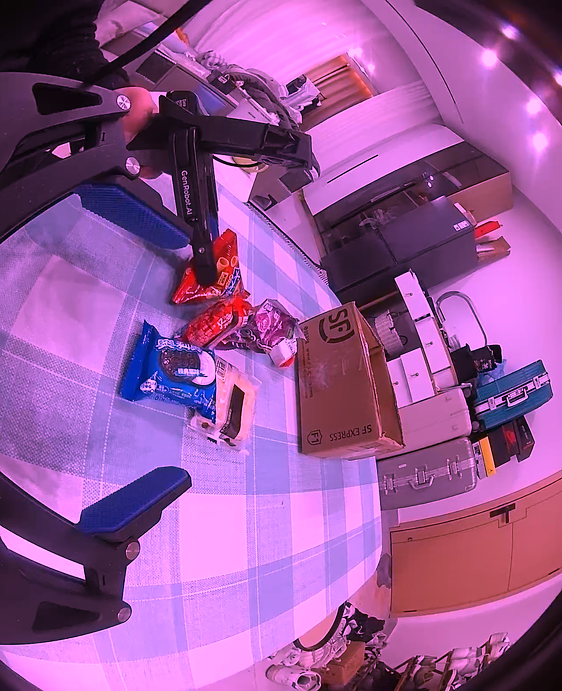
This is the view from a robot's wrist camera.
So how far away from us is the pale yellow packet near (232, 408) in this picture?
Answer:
~25.3cm
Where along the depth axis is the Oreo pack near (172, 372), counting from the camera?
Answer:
~20.3cm
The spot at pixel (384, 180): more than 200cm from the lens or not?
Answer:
yes
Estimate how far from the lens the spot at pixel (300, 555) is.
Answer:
~27.0cm
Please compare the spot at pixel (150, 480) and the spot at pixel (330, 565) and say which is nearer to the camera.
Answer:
the spot at pixel (150, 480)
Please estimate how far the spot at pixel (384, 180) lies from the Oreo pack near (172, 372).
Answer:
~356.2cm
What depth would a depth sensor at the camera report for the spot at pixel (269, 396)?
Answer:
~34.0cm
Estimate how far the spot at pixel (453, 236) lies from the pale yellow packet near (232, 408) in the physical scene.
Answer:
~250.7cm
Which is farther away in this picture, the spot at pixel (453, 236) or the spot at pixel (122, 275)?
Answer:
the spot at pixel (453, 236)
